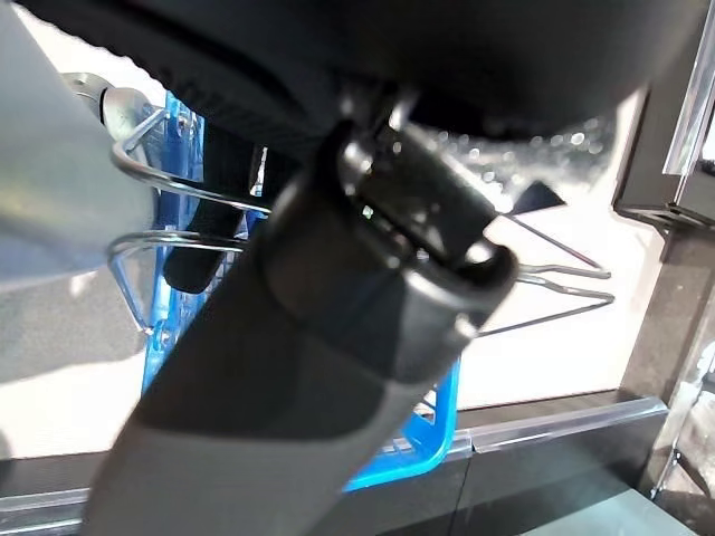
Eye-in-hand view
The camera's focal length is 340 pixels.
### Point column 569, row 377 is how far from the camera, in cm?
102.4

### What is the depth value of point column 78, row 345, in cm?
47.5

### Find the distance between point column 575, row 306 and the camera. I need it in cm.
94.6

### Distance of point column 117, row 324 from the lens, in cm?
48.9

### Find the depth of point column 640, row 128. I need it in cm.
86.2

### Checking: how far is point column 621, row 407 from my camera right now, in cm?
98.5

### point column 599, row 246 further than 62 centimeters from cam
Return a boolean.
True

